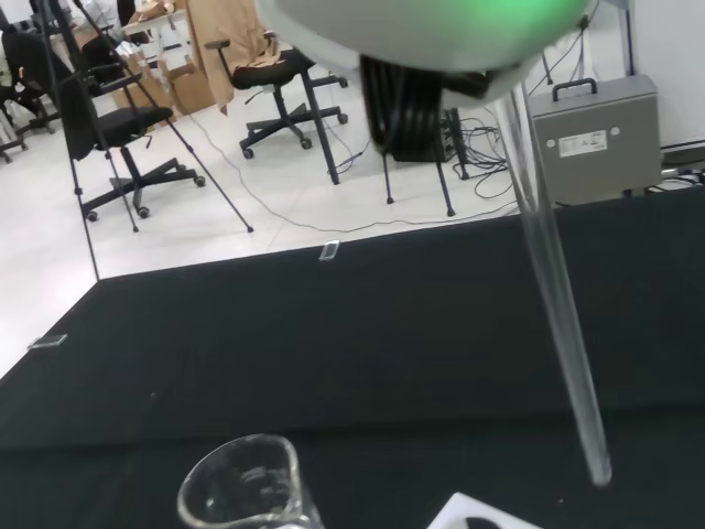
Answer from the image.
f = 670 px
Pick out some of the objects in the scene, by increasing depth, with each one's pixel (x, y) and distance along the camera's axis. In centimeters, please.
glass beaker: [251, 482], 41.2 cm
gray metal case: [605, 143], 216.7 cm
black tripod: [452, 118], 302.7 cm
black office chair: [284, 71], 360.7 cm
cardboard box: [190, 88], 506.3 cm

